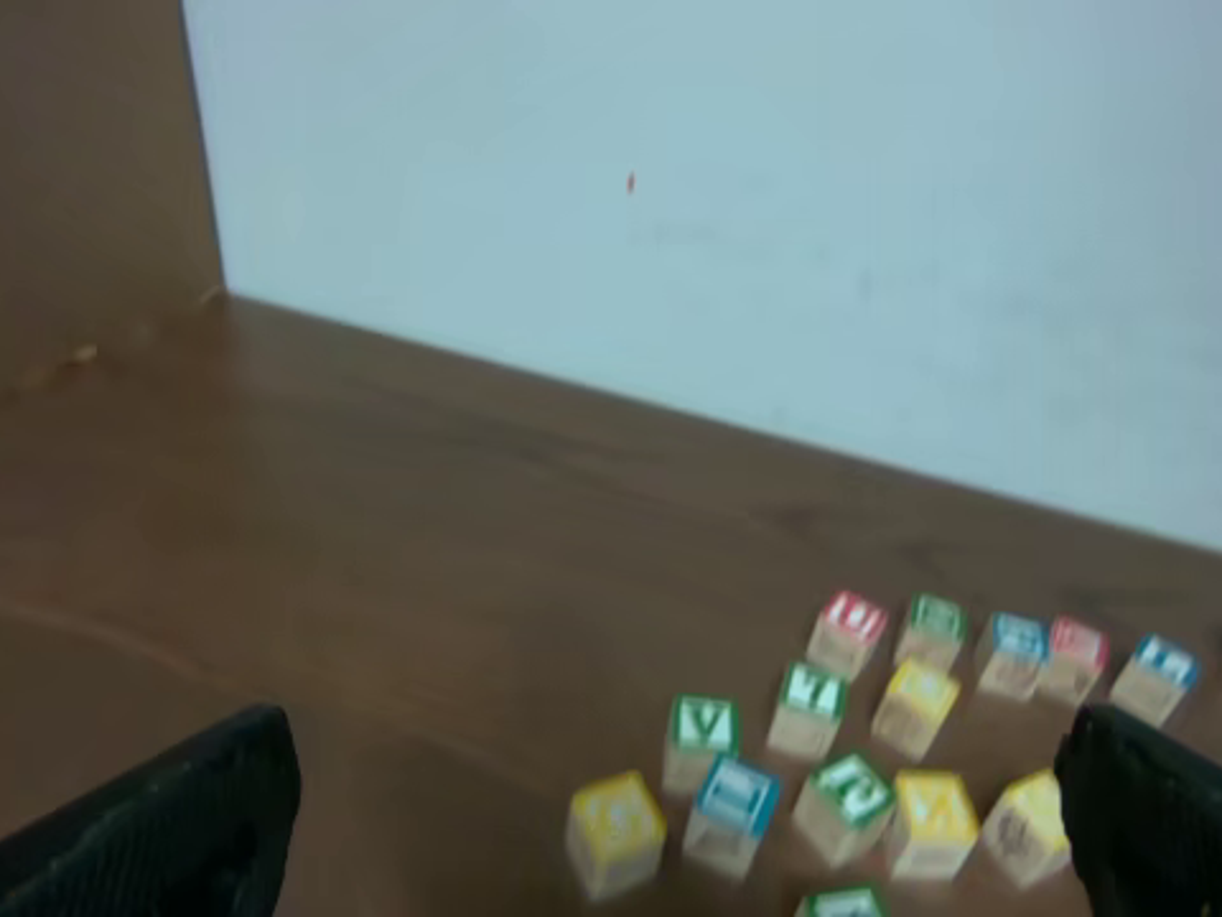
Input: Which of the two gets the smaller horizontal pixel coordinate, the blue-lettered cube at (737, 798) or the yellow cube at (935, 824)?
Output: the blue-lettered cube
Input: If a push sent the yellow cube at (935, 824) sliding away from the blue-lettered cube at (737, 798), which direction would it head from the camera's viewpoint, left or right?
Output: right
